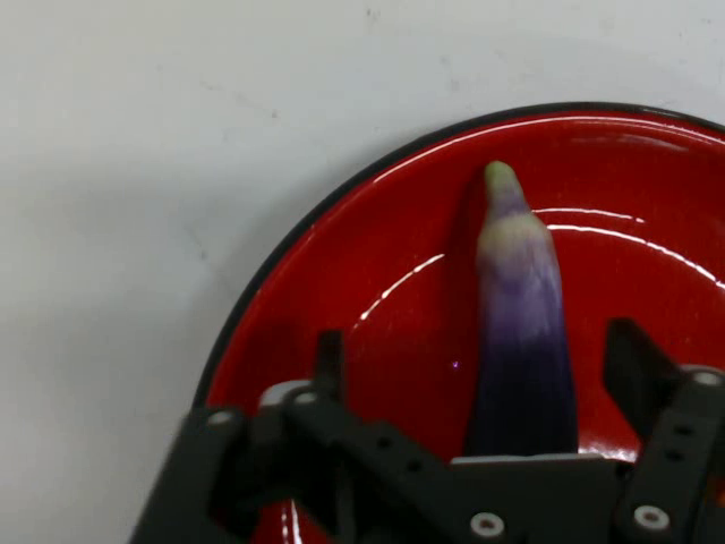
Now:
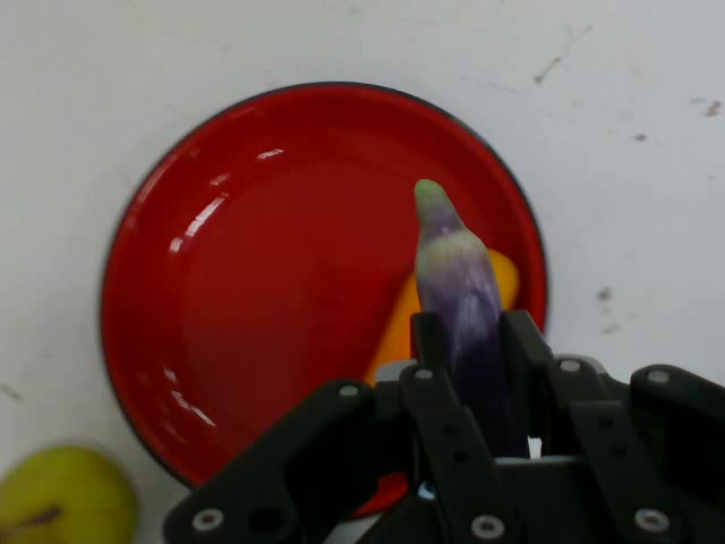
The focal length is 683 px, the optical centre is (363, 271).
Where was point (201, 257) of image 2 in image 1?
hidden
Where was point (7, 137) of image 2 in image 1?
out of view
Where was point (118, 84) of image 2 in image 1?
[179, 75]
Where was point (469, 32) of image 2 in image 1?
out of view
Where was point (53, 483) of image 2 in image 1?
out of view
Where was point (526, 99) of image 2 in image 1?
out of view
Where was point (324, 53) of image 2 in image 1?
[562, 35]
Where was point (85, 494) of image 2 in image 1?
out of view
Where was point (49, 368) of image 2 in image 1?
out of view
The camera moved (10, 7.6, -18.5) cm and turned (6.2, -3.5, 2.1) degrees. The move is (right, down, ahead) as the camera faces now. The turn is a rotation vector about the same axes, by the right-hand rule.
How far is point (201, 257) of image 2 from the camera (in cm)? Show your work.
Match in image 1: hidden, so can't triangulate
Estimated depth ≈ 38.5 cm
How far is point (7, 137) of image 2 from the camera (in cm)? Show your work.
Match in image 1: out of view, so can't triangulate
Estimated depth ≈ 41.2 cm
